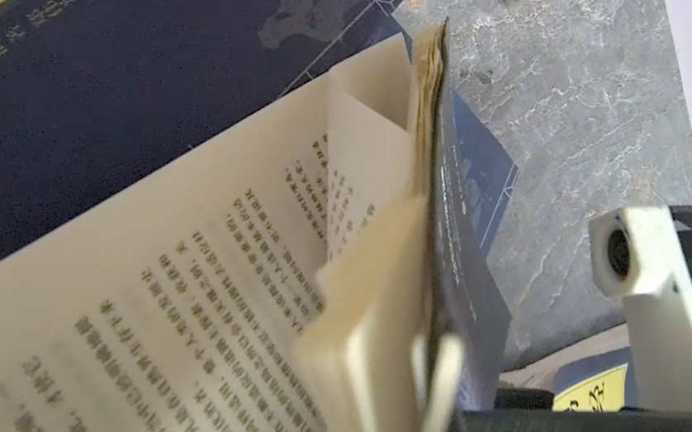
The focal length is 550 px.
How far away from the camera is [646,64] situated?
0.431 metres

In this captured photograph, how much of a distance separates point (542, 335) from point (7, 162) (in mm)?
287

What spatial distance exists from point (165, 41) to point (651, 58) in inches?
16.01

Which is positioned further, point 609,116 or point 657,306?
point 609,116

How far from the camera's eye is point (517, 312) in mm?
329

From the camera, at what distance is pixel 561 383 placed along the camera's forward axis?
0.319 metres

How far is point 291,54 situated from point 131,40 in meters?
0.060

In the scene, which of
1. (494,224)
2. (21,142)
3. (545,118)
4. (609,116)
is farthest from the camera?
(609,116)

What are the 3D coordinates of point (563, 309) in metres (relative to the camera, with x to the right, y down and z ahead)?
(0.139, 0.054, 0.354)

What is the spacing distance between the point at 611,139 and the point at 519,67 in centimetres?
10.8

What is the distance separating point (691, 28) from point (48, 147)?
0.539m

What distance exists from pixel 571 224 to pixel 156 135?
0.273 metres

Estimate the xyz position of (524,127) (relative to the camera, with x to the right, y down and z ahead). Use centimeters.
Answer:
(11.4, -5.3, 34.0)

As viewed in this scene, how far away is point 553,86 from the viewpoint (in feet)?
1.181

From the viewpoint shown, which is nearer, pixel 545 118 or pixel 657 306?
pixel 657 306

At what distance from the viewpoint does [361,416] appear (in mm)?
68

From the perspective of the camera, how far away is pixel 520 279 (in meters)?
0.333

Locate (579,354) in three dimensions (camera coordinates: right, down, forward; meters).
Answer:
(0.140, 0.076, 0.336)

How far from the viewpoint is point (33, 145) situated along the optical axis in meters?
0.177

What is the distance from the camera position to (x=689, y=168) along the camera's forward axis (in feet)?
1.512

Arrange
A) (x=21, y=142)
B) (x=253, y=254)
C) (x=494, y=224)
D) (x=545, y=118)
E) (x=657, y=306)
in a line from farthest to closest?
(x=545, y=118)
(x=494, y=224)
(x=657, y=306)
(x=21, y=142)
(x=253, y=254)

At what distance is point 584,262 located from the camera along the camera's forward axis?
14.46 inches
